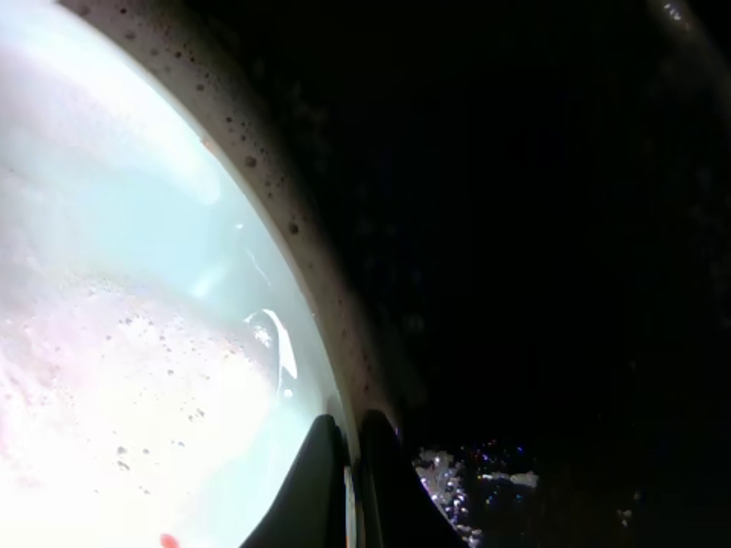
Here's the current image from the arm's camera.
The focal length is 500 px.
1. Can you measure the plate at [84, 305] to the spot at [8, 261]? Give it in cm.
2.1 centimetres
2. In this picture, how far from the camera is the plate at [84, 305]? Give it in cm.
10.6 centimetres
3. Quick one: depth of the spot at [124, 111]? Give it in cm.
9.1 centimetres
4. Compute the depth of the spot at [230, 370] in camera coordinates. Give it in cm.
10.3 centimetres
5. Give me the depth of the spot at [58, 294]. Give it in cm.
10.6 centimetres
6. How far from the camera would you say the spot at [8, 261] is? Give it in cm.
10.7 centimetres
